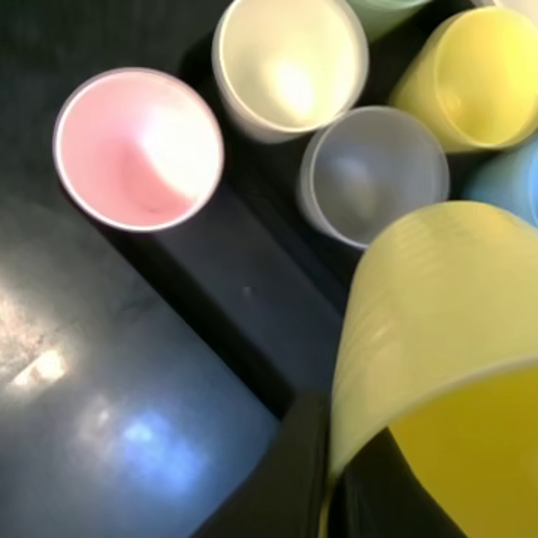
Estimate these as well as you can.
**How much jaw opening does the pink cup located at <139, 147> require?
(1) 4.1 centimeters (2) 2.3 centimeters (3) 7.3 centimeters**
3

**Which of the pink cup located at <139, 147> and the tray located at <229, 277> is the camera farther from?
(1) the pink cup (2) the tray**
2

